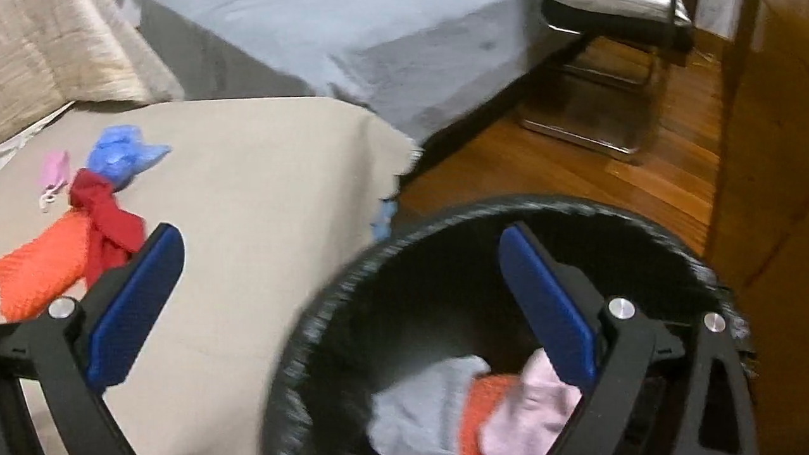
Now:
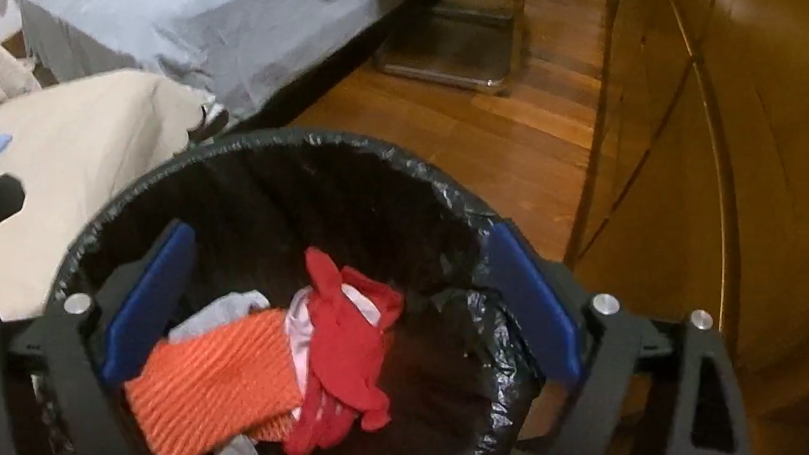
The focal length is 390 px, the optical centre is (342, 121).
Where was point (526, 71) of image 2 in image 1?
[656, 140]
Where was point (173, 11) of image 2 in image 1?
[346, 40]
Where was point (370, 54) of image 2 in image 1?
[511, 107]
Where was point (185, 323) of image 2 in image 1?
[393, 386]
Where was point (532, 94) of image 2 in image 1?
[660, 165]
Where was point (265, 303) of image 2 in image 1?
[486, 367]
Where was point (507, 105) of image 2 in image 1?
[638, 174]
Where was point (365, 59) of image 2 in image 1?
[506, 112]
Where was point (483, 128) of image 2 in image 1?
[616, 195]
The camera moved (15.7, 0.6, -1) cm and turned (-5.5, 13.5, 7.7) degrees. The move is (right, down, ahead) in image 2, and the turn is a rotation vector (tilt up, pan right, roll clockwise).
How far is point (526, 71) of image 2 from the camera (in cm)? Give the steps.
Match in image 1: (656, 140)
Lens distortion: too large to triangulate
Depth by eye ≈ 125.8 cm
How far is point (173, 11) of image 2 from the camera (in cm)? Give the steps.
Match in image 1: (346, 40)
Lens distortion: too large to triangulate
Depth by eye ≈ 74.5 cm
